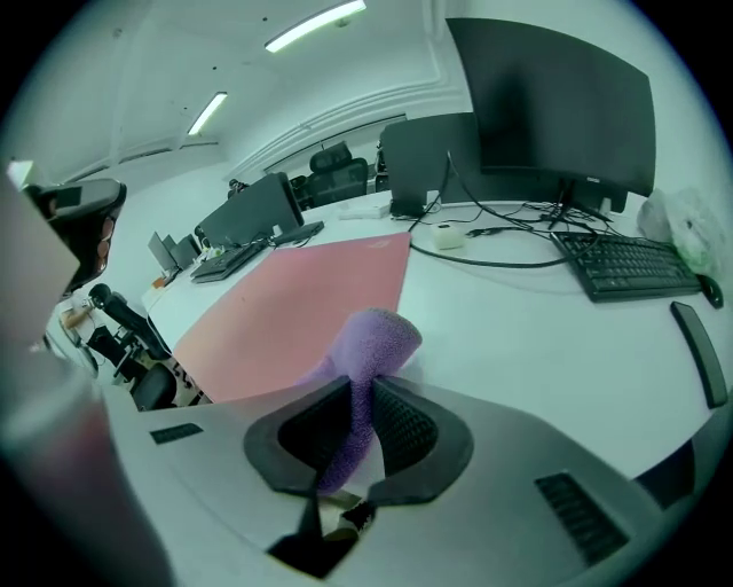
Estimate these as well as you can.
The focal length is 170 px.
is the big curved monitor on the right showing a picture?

no, it's dark

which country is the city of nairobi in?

kenya

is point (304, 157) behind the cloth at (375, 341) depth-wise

Yes

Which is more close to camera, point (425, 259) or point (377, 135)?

Point (425, 259).

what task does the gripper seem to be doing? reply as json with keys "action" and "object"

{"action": "holding or moving", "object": "purple cloth"}

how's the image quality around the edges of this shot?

it's a wide fisheye view with dark corners and a blurry patch at the lower left.

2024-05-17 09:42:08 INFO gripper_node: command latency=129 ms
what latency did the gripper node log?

129 ms

